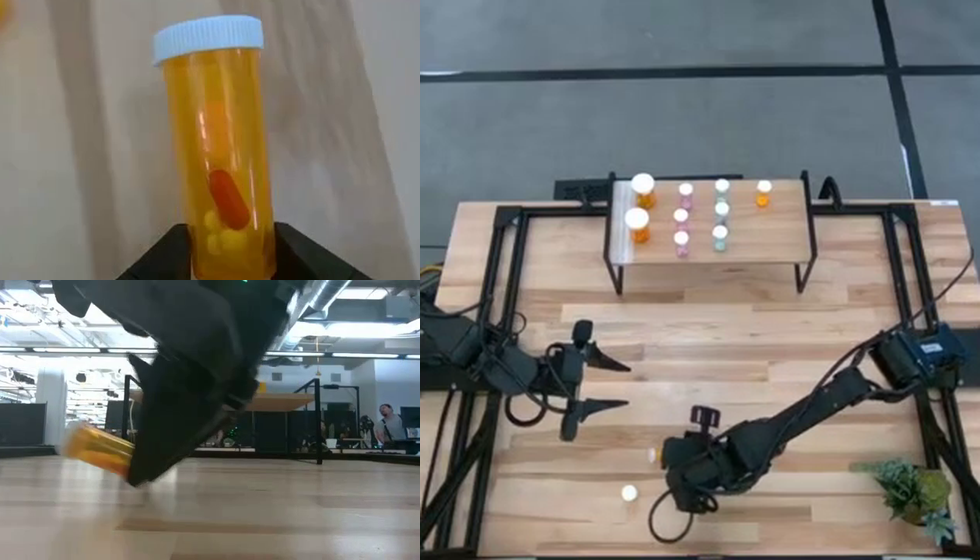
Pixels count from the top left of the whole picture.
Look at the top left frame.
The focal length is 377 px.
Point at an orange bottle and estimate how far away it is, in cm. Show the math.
Pixel: (223, 152)
Edges: (177, 155), (264, 148)
Apparent size = √((264 - 177)² + (155 - 148)²) = 87 px
Actual size ≈ 2.1 cm
Depth = focal length × actual size / apparent size = 377 × 2.1 / 87 = 9.1 cm
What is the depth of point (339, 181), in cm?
11.8
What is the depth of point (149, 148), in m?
0.12
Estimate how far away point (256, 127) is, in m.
0.09
